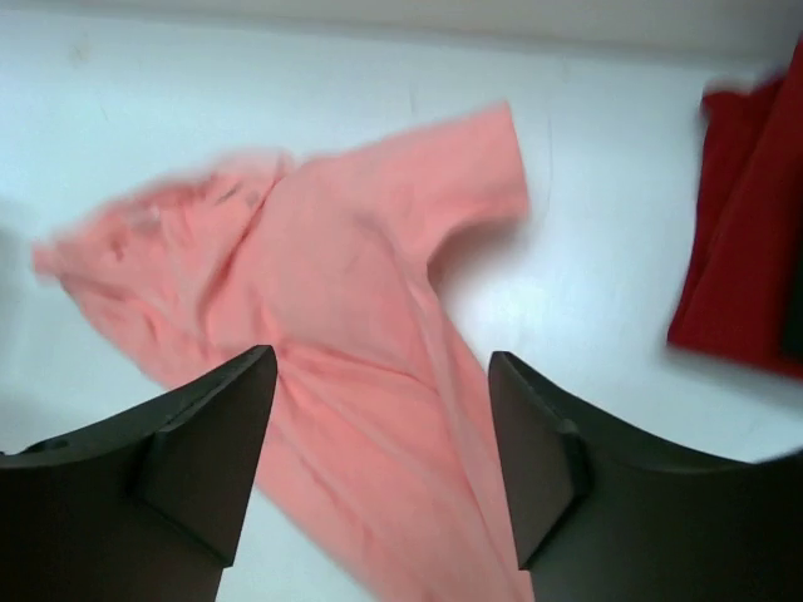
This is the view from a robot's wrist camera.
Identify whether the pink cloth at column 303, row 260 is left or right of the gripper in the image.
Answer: left
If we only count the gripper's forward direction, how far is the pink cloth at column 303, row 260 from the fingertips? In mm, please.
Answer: 232
